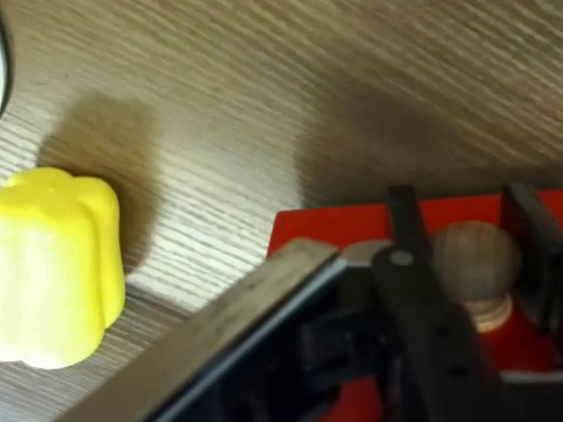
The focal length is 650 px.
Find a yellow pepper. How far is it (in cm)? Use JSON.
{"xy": [47, 277], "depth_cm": 19.9}
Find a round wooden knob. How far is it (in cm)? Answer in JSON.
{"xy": [475, 246], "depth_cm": 16.3}
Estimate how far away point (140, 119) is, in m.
0.213
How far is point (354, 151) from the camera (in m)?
0.214
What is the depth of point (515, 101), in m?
0.201
